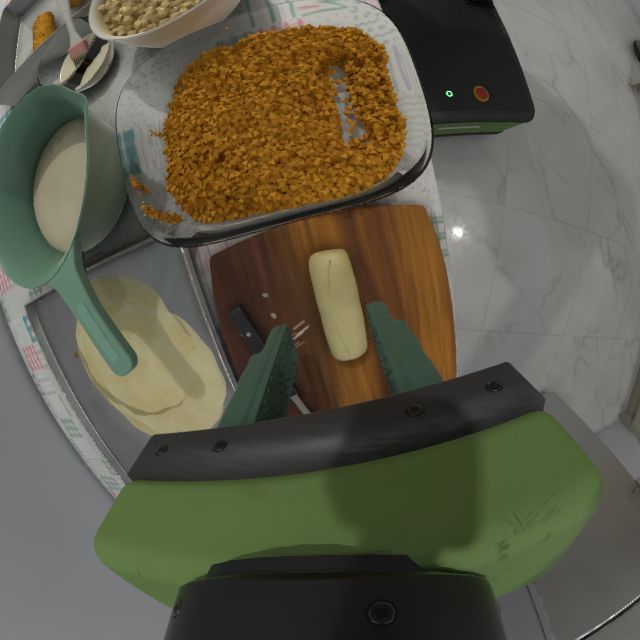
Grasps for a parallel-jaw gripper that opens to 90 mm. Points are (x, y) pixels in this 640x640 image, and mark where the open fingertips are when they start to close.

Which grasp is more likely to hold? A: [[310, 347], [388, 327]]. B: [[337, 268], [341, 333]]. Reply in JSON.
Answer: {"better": "A", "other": "too_narrow"}

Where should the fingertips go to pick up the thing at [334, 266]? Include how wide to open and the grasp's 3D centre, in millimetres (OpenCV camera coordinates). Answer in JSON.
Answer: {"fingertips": [[306, 309], [373, 295]], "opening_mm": 53, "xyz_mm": [15, -14, 228]}

